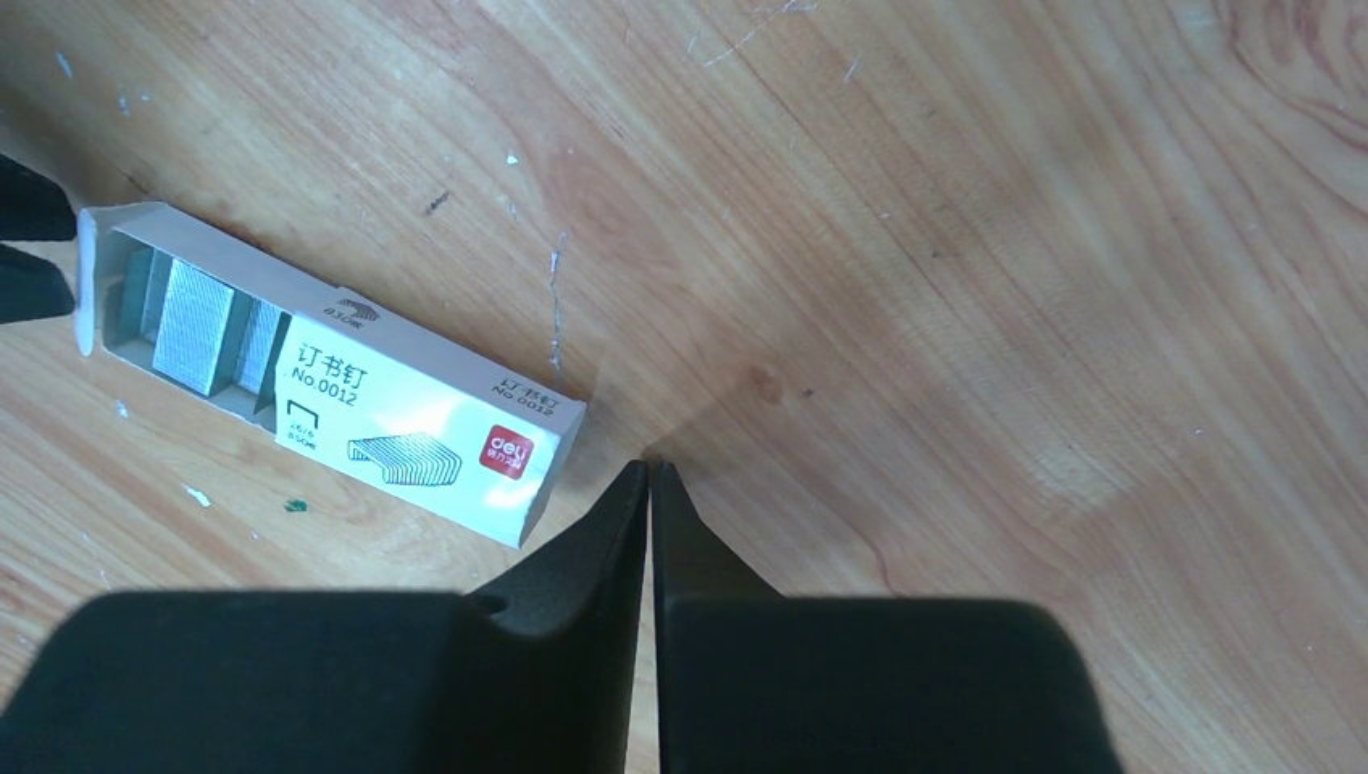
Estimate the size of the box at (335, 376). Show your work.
Physical size ≈ 9.2 cm
Opposite edges: (79, 258), (554, 477)
Size in the image = sqrt((554 - 79)^2 + (477 - 258)^2) = 523 px
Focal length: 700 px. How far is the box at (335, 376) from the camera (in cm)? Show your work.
Depth = focal length * physical size / size in the image = 700 * 9.2 / 523 = 12.3 cm
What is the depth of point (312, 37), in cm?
11.8
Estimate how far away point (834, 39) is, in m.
0.110
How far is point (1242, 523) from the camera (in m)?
0.142
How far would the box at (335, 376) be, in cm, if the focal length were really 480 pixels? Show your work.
Depth = focal length * physical size / size in the image = 480 * 9.2 / 523 = 8.4 cm
